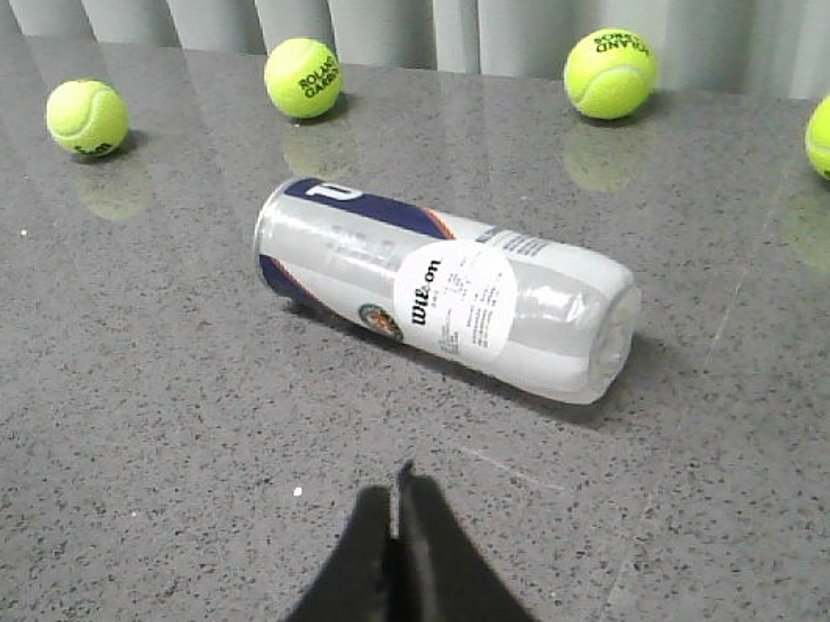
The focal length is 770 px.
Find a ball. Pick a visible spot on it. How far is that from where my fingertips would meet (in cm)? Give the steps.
Where the fingertips would meet: at (405, 540), depth ~ 11.7 cm
Ball: at (611, 69), depth ~ 57.6 cm
Forward = object depth - fingertip depth = 57.6 - 11.7 = 45.9 cm
Right of the fingertips ~ 16.5 cm
Down from the fingertips ~ -22.5 cm
Distance = sqrt(forward**2 + right**2 + down**2) = sqrt(45.9**2 + 16.5**2 + (-22.5)**2) = 53.7 cm
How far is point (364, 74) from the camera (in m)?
0.780
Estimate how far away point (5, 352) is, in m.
0.487
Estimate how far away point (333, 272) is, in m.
0.415
